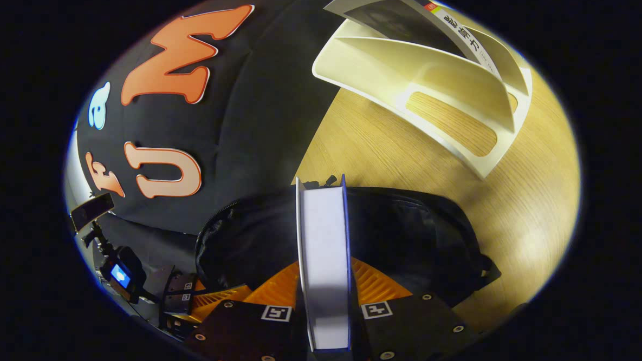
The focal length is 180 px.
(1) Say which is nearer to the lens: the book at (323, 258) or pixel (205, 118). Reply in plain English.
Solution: It looks like the book at (323, 258) is nearer.
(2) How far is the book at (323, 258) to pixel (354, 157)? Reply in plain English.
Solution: About 33.1 cm.
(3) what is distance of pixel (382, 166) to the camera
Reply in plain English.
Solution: Pixel (382, 166) sits about 32.8 cm away.
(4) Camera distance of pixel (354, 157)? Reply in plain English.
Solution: It's roughly 40.6 cm from the lens.
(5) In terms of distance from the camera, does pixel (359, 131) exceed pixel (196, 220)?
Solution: No.
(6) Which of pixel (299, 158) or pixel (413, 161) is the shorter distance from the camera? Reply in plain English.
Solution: The nearer one is pixel (413, 161).
